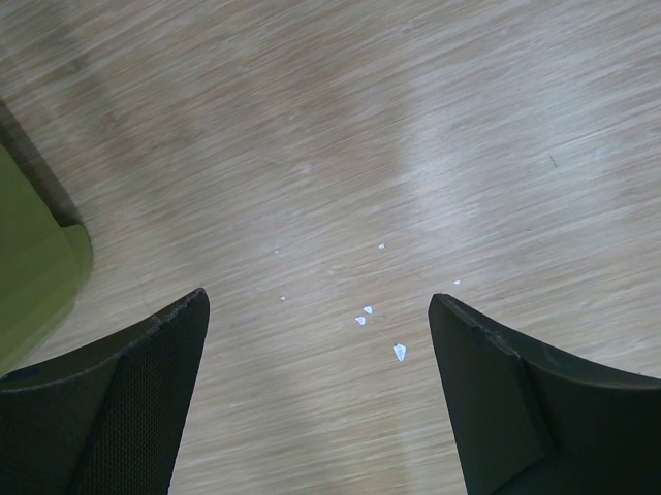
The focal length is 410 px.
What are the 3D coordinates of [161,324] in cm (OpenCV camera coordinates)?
(-4.6, 2.0, 11.0)

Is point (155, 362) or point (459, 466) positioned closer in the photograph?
point (155, 362)

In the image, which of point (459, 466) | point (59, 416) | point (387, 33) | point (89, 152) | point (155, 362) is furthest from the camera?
point (459, 466)

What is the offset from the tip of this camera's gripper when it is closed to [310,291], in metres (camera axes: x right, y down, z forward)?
(-0.012, 0.012, 0.144)

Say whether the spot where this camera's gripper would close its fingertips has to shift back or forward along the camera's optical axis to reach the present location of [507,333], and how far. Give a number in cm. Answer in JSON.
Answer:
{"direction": "back", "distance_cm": 4.6}

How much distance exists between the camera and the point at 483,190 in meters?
0.255

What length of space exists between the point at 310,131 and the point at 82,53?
5.53 inches

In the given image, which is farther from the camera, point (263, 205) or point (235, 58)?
point (263, 205)

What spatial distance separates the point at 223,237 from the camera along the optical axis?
0.279 metres

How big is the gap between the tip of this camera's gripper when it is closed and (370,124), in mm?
134

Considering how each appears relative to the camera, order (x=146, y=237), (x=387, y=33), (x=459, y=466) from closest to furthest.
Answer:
(x=387, y=33)
(x=146, y=237)
(x=459, y=466)

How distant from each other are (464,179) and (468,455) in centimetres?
17.9

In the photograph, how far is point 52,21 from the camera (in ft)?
0.749

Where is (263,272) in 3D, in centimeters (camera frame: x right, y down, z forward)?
(-4.8, 1.6, 28.9)

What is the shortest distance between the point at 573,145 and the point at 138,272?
0.301 metres

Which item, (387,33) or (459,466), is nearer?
(387,33)

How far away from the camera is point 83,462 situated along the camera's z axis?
0.235 ft

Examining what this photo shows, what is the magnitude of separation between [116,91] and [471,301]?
0.270 meters

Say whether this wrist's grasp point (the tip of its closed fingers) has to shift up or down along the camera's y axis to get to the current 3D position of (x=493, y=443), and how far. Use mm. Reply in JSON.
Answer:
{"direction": "down", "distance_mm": 29}

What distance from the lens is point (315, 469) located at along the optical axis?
1.224ft

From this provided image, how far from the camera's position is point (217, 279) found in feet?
0.963

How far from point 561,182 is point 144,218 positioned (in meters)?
0.273

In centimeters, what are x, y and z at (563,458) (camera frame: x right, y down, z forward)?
(4.0, 3.6, 6.9)

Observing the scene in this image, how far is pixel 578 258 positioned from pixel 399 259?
0.121 m

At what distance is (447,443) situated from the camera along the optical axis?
350mm

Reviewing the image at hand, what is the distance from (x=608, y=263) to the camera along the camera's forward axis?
10.67 inches

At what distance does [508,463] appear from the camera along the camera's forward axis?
0.292 ft
